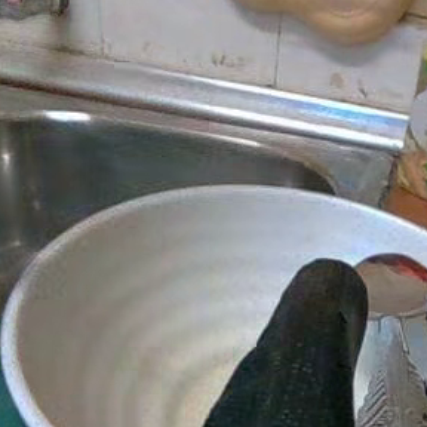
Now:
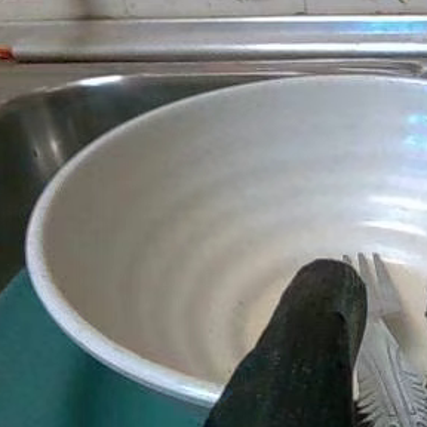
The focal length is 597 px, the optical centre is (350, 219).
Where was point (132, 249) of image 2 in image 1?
[97, 327]
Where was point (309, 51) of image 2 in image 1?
[272, 123]
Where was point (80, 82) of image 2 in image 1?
[46, 113]
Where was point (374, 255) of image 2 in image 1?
hidden
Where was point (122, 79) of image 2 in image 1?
[88, 118]
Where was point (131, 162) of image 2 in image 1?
[108, 247]
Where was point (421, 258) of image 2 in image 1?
hidden
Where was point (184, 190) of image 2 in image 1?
[150, 275]
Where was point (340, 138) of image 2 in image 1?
[294, 245]
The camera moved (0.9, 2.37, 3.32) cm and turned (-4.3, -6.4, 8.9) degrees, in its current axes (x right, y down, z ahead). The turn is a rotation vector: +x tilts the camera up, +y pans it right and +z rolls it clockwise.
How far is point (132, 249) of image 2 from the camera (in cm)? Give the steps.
Match in image 1: (97, 327)
Lens distortion: small
Corrected for the turn = (97, 327) rotated by (4.3, 6.4, -8.9) degrees = (190, 309)
Disparity in y = 309 − 249 = 60 px
Pixels from centre = 309 − 219 = 90 px
Depth = (focal length × move down − pixels from centre × move ahead) / disparity = (597 × 2.37 − 90 × 3.32) / 60 = (1414.89 − 298.8) / 60 = 1116.09 / 60 = 18.6 cm
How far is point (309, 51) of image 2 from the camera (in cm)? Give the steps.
Match in image 1: (272, 123)
Lens distortion: small
Corrected for the turn = (272, 123) rotated by (4.3, 6.4, -8.9) degrees = (321, 86)
Disparity in y = 86 − 51 = 35 px
Pixels from centre = 86 − 219 = -133 px
Depth = (focal length × move down − pixels from centre × move ahead) / disparity = (597 × 2.37 − (-133) × 3.32) / 35 = (1414.89 − (-441.56)) / 35 = 1856.45 / 35 = 53.0 cm
